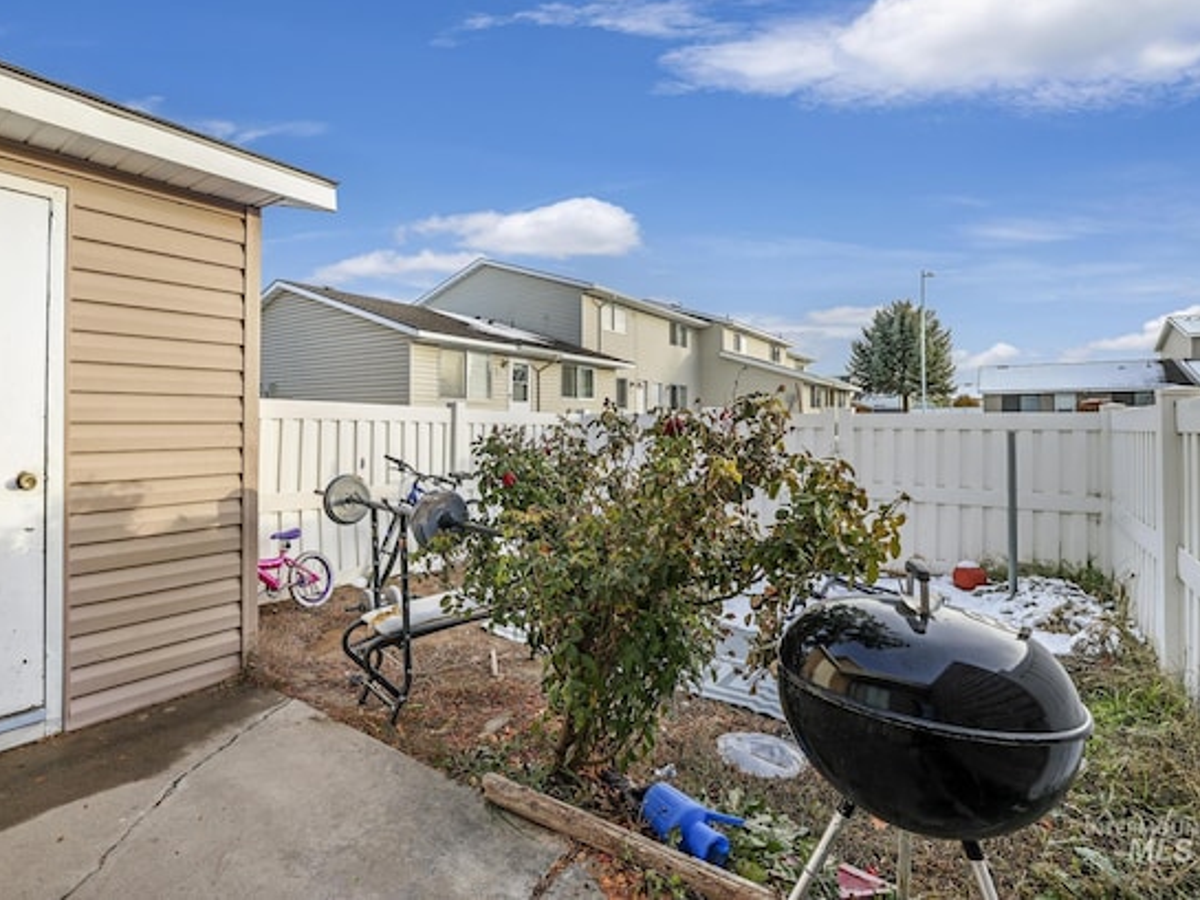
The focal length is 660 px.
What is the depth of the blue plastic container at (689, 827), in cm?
214.1
